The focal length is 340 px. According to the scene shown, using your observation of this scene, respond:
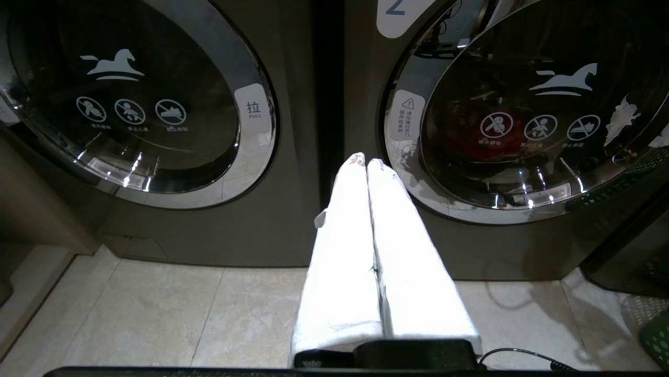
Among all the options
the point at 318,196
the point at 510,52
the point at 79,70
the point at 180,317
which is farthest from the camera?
the point at 180,317

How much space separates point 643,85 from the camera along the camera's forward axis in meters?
0.528

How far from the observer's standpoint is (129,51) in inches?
21.64

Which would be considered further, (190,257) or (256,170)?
(190,257)

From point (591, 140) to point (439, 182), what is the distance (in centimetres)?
27.5

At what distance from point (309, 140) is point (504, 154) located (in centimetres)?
37.7

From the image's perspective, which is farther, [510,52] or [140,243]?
[140,243]

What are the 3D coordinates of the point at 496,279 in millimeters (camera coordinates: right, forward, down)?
(476, 979, 256)

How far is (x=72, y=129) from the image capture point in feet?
2.209

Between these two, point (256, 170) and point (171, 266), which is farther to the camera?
point (171, 266)

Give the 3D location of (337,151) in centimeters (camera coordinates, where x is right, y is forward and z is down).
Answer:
(1.2, 73.7, -8.6)

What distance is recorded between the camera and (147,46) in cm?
54.3

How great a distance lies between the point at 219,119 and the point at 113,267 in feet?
2.453

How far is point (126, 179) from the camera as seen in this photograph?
75.7 centimetres

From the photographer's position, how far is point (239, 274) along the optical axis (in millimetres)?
1042

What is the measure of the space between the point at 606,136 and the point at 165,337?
1.112 meters

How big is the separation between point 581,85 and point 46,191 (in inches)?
45.93

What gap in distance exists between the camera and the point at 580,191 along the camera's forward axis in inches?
27.08

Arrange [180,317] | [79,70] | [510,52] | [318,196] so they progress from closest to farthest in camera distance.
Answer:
[510,52] < [79,70] < [318,196] < [180,317]

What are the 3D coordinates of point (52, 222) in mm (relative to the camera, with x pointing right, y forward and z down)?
(-780, 952, 88)

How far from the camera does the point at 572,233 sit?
2.641 feet

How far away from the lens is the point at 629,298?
0.946 meters

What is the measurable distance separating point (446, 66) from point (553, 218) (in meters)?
0.478
